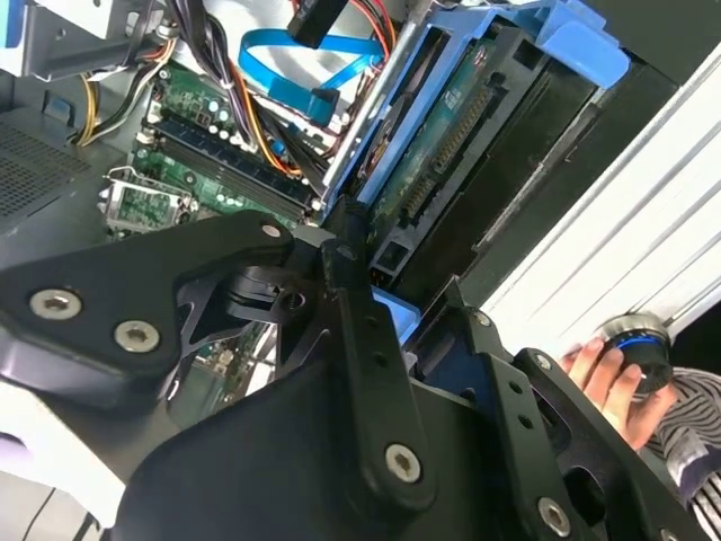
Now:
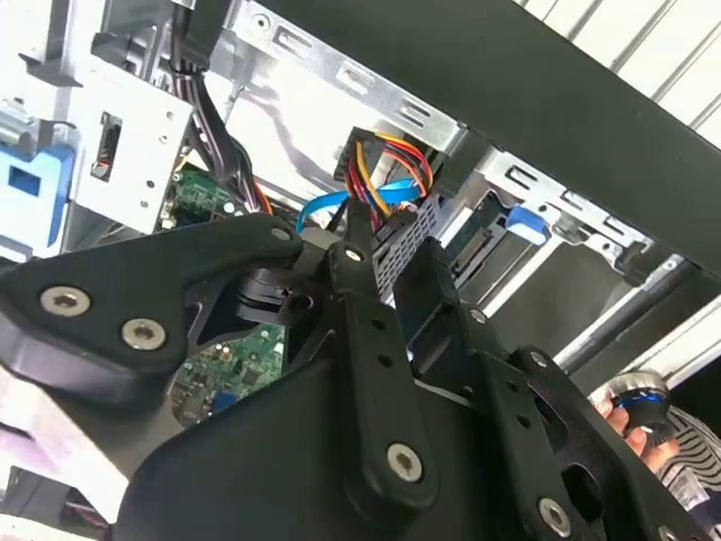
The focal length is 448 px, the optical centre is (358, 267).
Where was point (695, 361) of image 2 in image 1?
[698, 303]
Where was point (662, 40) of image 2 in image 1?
out of view
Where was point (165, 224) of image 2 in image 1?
[151, 119]
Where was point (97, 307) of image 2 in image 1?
on the gripper
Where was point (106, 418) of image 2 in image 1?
on the gripper
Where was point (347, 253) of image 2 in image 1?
moved
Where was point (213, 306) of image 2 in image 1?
on the gripper
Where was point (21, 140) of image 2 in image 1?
out of view
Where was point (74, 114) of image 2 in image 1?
out of view
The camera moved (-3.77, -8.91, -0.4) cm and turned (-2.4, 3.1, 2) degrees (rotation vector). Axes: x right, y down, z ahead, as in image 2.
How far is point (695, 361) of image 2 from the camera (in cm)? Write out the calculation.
In image 1: (698, 303)
Lens distortion: small
Corrected for the turn = (698, 303) rotated by (2.4, -3.1, -2) degrees = (661, 272)
Disparity in y = 272 - 361 = -89 px
Pixels from centre = 272 - 267 = 5 px
Depth = (focal length * move down - pixels from centre * move ahead) / disparity = (448 * (-8.91) - 5 * (-0.4)) / (-89) = (-3991.68 - (-2)) / (-89) = -3989.68 / (-89) = 44.8 cm
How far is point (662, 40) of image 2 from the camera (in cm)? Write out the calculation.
In image 1: out of view, so can't triangulate
Depth by eye ~ 29.0 cm
